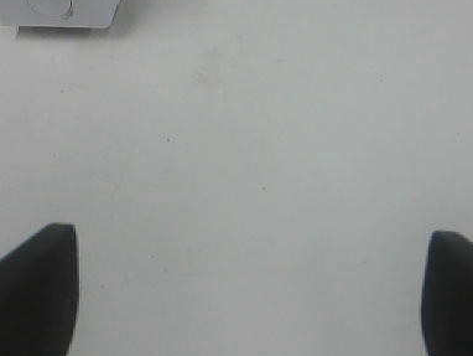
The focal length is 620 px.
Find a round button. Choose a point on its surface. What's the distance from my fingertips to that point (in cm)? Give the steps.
Where the fingertips would meet: at (259, 271), depth ≈ 12.0 cm
Round button: at (48, 0), depth ≈ 50.6 cm
Ahead = object depth − fingertip depth = 50.6 − 12.0 = 38.6 cm
Right of the fingertips ≈ -17.0 cm
Down from the fingertips ≈ -12.0 cm
Total distance = √(ahead² + right² + down²) = √(38.6² + (-17.0)² + (-12.0)²) = 43.9 cm
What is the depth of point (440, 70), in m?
0.521
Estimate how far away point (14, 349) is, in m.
0.087
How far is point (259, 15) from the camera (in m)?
0.565
